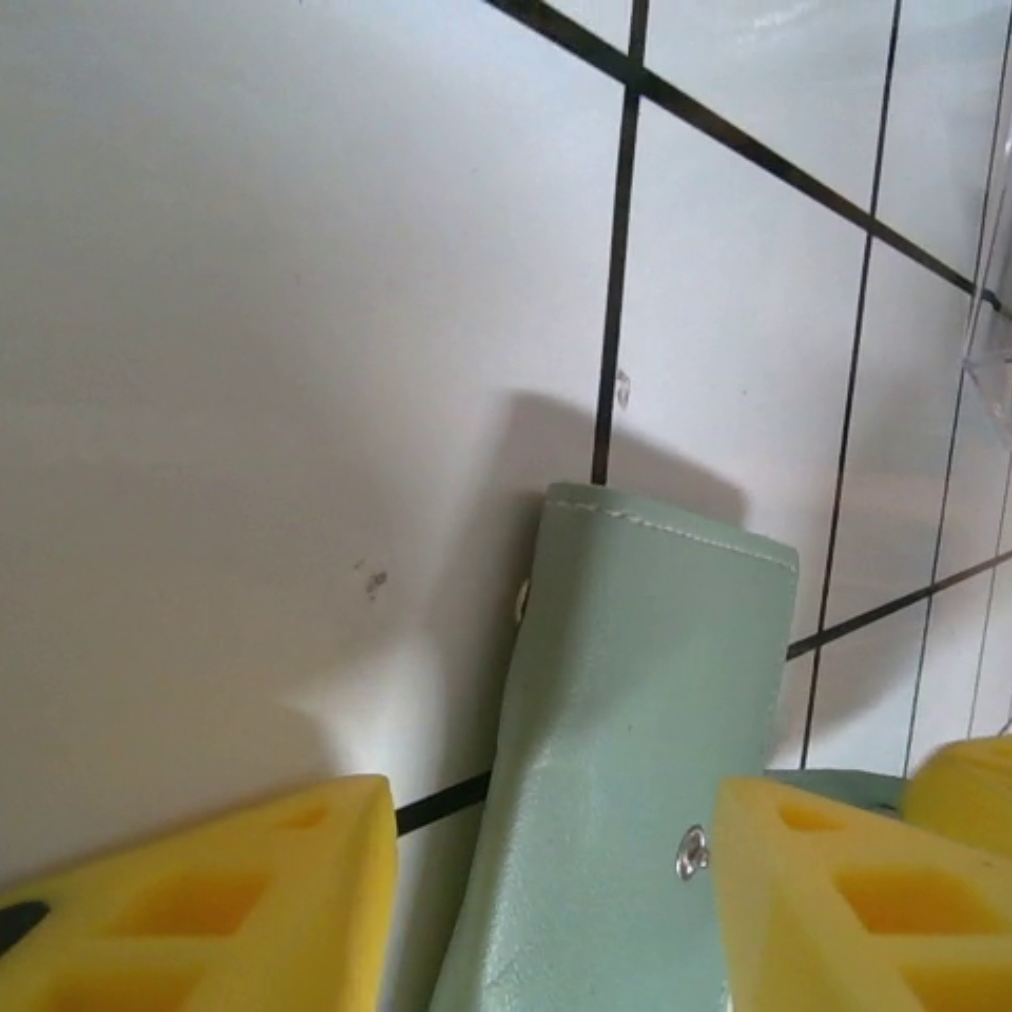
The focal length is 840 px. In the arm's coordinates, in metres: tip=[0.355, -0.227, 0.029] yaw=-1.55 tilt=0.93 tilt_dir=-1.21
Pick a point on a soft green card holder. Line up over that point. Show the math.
Soft green card holder: at (644, 675)
Spot straight below the gripper: (506, 794)
Error right in the image ~ 0.026 m
Error up in the image ~ 0.006 m
Image right, in the arm's axes = (cos(yaw), sin(yaw)) = (cos(-1.55), sin(-1.55)) = (0.021, -1.000)
Image up, in the arm's axes = (-sin(yaw), cos(yaw)) = (1.000, 0.021)
Move = error right * image right + error up * image up = 0.026 * (0.021, -1.000) + 0.006 * (1.000, 0.021) = (0.007, -0.026) m
New position = tip + move = (0.355, -0.227) + (0.007, -0.026) = (0.362, -0.253) m
Distance to move = sqrt(0.007**2 + (-0.026)**2) = 0.027 m
Already lined up (within 0.02 m)? 0.027 >= 0.02, so no
